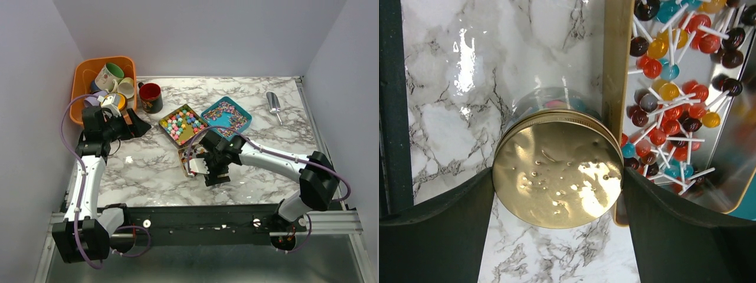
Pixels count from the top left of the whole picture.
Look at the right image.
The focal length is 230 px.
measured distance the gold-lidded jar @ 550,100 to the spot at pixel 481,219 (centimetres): 11
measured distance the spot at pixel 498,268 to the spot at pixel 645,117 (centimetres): 26
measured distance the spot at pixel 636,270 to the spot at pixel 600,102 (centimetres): 28
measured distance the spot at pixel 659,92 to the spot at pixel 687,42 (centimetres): 4
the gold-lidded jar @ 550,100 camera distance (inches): 7
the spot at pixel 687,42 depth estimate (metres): 0.17
